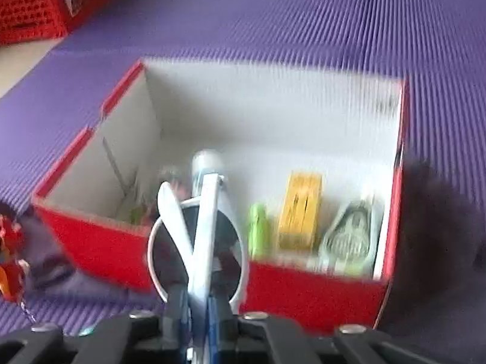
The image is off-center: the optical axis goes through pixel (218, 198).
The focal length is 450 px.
(1) In the camera's frame, with x right, y down, z forward, what is the (x, y, z) position of the yellow pack in centimeters?
Solution: (8.8, 2.2, 38.3)
